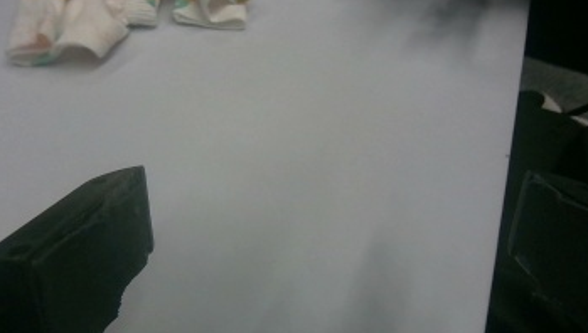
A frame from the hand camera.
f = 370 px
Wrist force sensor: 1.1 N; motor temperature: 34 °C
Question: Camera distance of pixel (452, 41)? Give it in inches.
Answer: 11.6

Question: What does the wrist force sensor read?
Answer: The wrist force sensor reads 1.1 N.

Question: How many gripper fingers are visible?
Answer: Two gripper fingers are visible.

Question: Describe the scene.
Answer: A plain, pale surface fills most of the view, with some crumpled, whitish fabric-like items at the top left. Two dark gripper fingers reach in from the lower left and right edges. The area beyond the surface on the right is mostly dark.

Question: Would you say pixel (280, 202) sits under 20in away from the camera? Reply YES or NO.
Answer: YES.

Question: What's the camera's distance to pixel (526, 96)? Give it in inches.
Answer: 12.5

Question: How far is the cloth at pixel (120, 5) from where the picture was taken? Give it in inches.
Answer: 10.0

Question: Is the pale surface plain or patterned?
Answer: It looks plain, with only some soft shadows on it.

